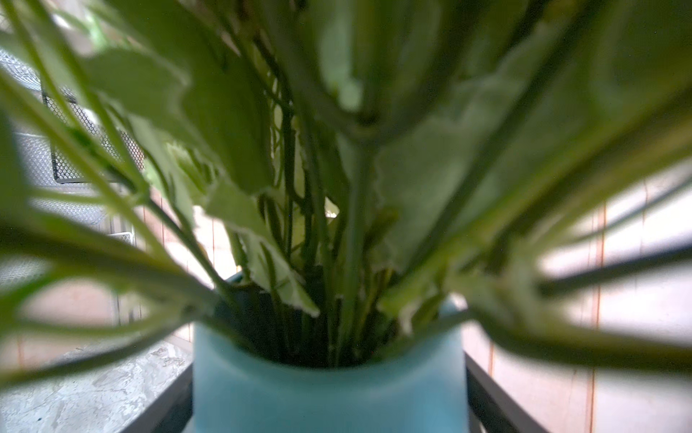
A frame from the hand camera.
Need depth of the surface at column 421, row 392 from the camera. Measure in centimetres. about 5.8cm
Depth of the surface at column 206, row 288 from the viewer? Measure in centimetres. about 6.4cm
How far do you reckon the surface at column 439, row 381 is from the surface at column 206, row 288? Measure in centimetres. about 6.3cm
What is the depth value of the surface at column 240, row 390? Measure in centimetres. about 6.0cm
